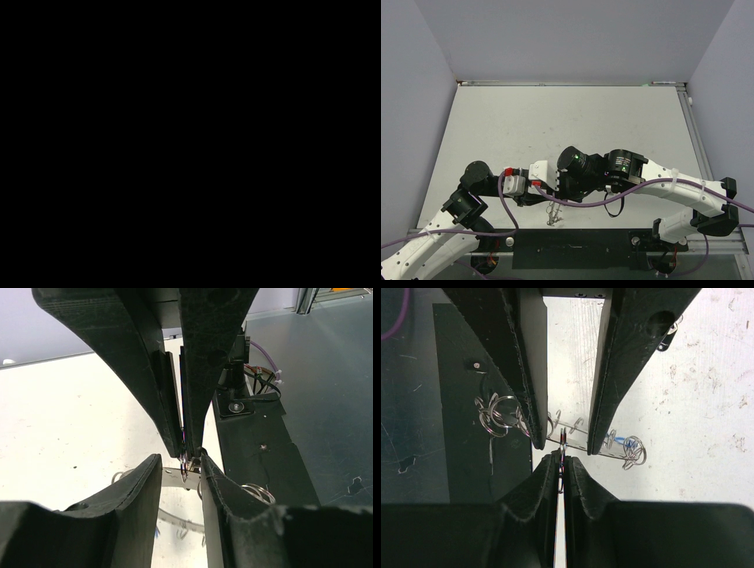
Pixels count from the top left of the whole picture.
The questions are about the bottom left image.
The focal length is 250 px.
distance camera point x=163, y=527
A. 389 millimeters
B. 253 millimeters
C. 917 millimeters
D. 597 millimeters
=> A. 389 millimeters
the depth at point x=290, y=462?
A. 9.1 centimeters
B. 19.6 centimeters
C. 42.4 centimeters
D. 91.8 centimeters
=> C. 42.4 centimeters
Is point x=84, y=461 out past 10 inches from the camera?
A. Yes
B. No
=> A. Yes
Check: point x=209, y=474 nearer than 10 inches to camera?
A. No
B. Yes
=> B. Yes
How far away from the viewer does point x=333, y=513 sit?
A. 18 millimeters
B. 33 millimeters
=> B. 33 millimeters
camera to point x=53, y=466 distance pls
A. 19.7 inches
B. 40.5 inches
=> A. 19.7 inches
